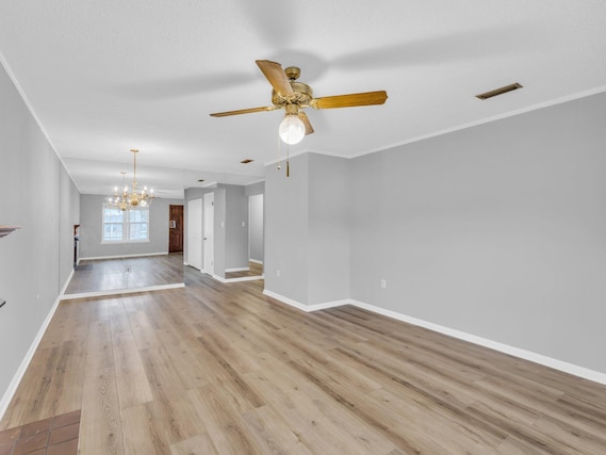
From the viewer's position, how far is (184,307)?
4660mm

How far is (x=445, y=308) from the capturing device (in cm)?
372

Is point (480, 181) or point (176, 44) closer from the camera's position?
point (176, 44)

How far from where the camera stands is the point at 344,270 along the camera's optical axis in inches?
195

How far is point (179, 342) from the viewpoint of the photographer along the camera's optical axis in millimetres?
3296

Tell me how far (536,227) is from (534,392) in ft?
4.89

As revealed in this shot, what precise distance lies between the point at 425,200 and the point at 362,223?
1089 millimetres

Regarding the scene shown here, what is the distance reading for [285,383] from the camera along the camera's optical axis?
2518 millimetres

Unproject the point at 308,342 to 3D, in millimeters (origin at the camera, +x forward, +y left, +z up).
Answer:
(3386, -55, -1294)

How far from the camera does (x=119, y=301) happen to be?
500 centimetres

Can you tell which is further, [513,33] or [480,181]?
[480,181]

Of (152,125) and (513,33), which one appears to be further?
(152,125)

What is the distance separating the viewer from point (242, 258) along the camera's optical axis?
7733 mm

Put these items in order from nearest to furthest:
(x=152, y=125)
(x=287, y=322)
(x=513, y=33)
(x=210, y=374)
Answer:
(x=513, y=33)
(x=210, y=374)
(x=152, y=125)
(x=287, y=322)

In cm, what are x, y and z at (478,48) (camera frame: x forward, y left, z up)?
(201, -114, 117)

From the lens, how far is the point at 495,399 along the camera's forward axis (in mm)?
2377

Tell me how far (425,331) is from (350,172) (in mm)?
2626

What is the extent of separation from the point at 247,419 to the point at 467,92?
10.3ft

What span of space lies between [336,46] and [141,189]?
22.7ft

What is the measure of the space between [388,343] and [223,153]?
355 cm

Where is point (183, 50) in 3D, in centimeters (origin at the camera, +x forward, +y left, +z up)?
(194, 78, 116)

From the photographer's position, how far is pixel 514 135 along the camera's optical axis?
316 centimetres

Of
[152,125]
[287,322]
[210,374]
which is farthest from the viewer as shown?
[287,322]
